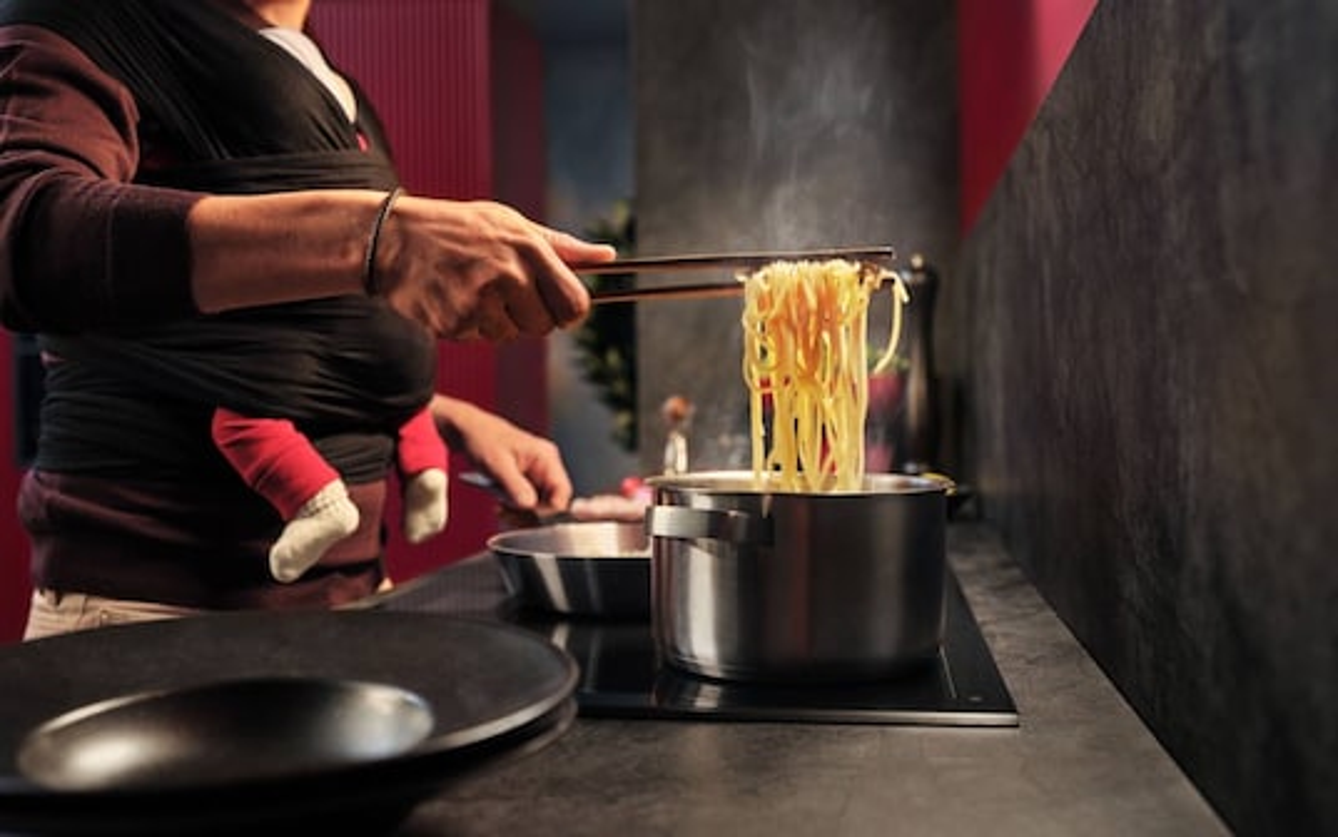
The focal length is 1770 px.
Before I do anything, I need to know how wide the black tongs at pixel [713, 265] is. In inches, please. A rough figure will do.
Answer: 1
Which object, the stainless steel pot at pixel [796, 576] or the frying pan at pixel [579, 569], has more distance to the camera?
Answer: frying pan
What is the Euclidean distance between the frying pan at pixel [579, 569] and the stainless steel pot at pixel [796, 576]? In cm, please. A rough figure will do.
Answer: 26
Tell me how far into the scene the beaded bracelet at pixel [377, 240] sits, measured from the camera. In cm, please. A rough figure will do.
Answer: 119
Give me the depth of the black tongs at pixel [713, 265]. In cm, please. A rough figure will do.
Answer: 122
